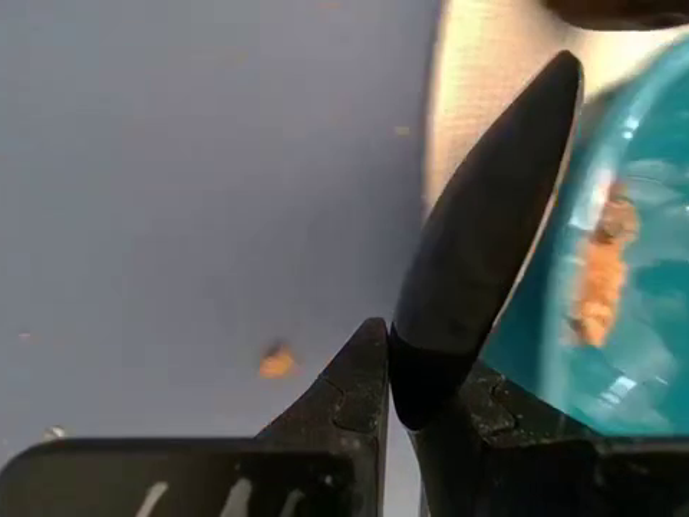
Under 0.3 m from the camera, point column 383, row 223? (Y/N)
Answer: Y
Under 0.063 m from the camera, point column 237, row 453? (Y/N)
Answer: Y
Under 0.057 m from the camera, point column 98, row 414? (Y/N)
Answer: N
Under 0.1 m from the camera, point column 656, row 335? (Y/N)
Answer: N
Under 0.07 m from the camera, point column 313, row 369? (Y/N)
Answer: N
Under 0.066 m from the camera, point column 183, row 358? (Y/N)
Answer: N
